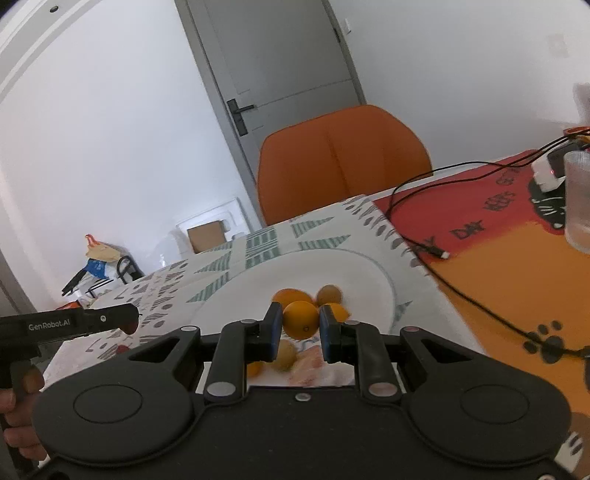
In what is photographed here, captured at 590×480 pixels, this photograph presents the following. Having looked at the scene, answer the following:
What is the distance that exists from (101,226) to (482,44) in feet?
7.600

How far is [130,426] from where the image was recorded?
0.038m

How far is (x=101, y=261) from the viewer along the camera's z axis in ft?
5.126

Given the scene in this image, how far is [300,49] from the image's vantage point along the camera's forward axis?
134.6 centimetres

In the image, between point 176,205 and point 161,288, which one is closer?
point 161,288

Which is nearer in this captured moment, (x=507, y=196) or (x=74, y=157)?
(x=507, y=196)

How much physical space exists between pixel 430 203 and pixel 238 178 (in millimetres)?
1418

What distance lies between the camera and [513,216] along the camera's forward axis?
30.0 centimetres

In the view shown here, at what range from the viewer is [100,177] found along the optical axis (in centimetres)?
148.7

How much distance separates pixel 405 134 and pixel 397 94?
633 mm

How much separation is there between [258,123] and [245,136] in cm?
11.3

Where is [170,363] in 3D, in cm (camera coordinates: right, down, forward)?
(-3.6, 3.2, 6.3)

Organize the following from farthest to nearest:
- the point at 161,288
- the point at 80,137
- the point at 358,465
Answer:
the point at 80,137
the point at 161,288
the point at 358,465

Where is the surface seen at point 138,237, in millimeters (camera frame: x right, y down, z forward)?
(-1166, -51, 1710)

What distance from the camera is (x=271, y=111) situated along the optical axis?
1.496 meters

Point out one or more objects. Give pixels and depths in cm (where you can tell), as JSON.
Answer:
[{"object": "white plate", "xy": [239, 295], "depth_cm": 30.4}, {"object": "yellowish fruit", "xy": [285, 354]}, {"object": "black cable", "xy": [453, 288]}, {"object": "brownish fruit", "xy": [329, 295], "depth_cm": 25.8}, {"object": "small orange fruit", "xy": [300, 319], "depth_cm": 12.5}]

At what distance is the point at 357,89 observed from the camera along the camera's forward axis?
1483 millimetres

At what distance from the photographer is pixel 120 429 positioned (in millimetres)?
36
